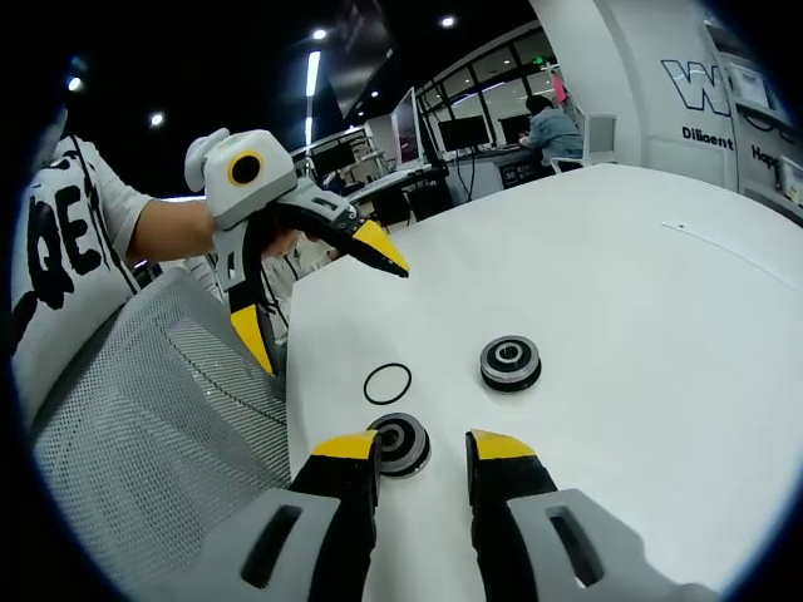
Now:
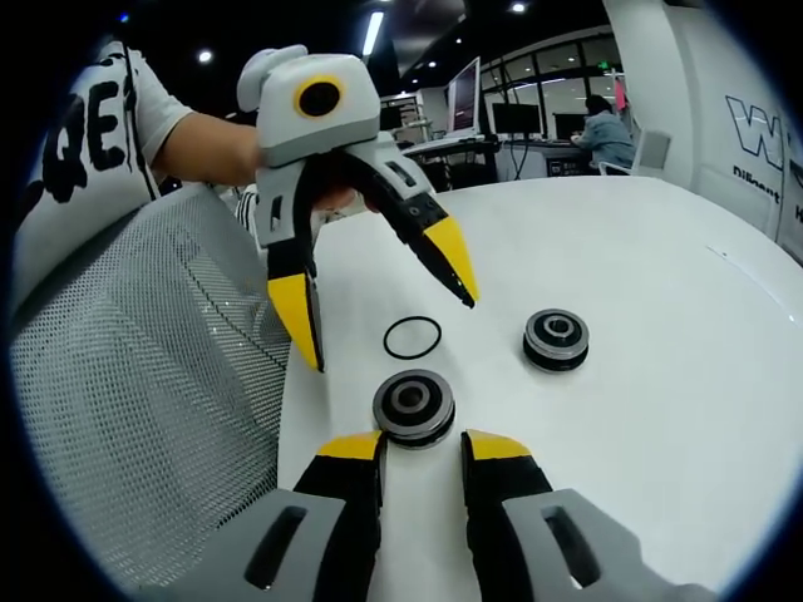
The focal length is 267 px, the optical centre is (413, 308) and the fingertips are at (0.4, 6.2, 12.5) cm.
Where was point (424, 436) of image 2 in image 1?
[404, 468]
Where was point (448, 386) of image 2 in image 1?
[419, 424]
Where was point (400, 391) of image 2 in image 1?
[382, 433]
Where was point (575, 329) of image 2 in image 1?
[524, 351]
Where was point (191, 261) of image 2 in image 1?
[183, 345]
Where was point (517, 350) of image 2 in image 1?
[477, 379]
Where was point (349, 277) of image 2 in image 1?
[325, 332]
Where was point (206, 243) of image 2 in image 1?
[194, 326]
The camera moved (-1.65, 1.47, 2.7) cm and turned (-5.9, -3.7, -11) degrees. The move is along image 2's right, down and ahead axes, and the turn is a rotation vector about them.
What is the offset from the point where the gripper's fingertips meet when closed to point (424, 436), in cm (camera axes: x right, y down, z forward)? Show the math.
Same point in image 1: (404, 468)
Lens distortion: too large to triangulate
Depth ≈ 11.5 cm
Right of the camera ≈ 0.5 cm
Down from the camera ≈ 6.0 cm
From the fingertips = (right, down, depth) - fingertips = (0.5, 6.0, 11.5) - (0.4, 6.2, 12.5) = (0.1, -0.2, -1.0) cm
Would closing now pinch that exact spot? yes
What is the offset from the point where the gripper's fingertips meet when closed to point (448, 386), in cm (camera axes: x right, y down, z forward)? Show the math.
Same point in image 1: (419, 424)
Lens distortion: too large to triangulate
Depth ≈ 13.1 cm
Right of the camera ≈ 1.8 cm
Down from the camera ≈ 4.0 cm
From the fingertips = (right, down, depth) - fingertips = (1.8, 4.0, 13.1) - (0.4, 6.2, 12.5) = (1.4, -2.2, 0.6) cm
Would closing now pinch that exact spot? no
